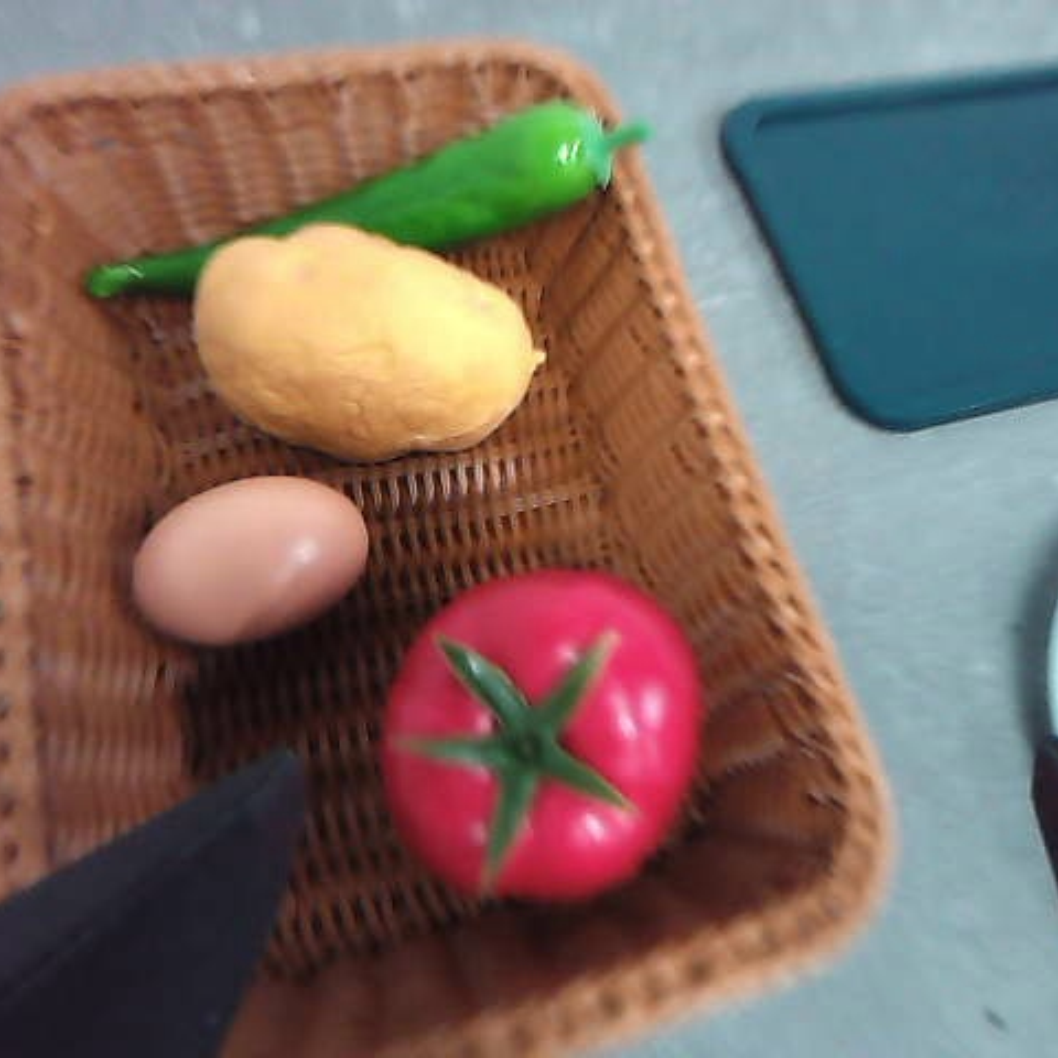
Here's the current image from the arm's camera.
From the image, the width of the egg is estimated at 1.6 inches.
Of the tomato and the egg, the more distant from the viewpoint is the egg.
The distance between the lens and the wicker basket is 10.7 inches.
